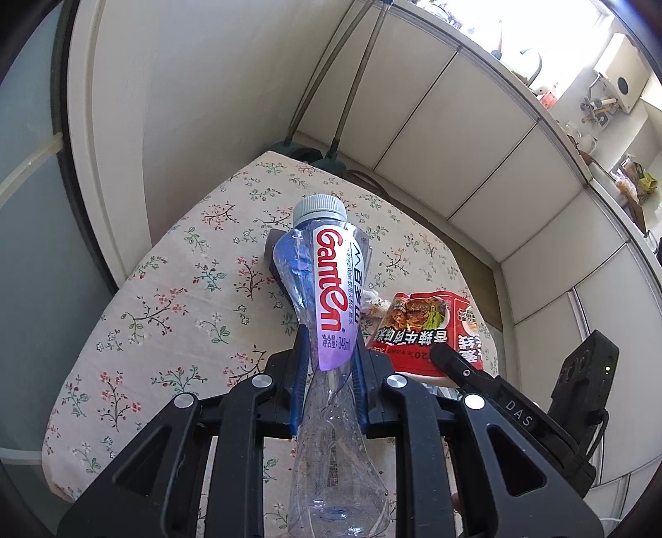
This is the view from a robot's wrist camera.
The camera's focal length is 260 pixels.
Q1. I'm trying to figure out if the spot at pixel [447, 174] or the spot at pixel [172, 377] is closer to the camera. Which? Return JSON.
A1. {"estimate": "spot at pixel [172, 377]"}

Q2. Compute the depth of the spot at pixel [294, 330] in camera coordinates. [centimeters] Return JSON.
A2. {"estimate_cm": 28.8}

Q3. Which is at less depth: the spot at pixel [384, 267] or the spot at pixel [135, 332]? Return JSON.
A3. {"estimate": "spot at pixel [135, 332]"}

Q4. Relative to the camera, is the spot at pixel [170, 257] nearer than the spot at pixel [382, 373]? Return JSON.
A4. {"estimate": false}

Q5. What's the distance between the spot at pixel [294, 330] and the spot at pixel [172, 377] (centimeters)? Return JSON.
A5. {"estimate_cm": 14.9}

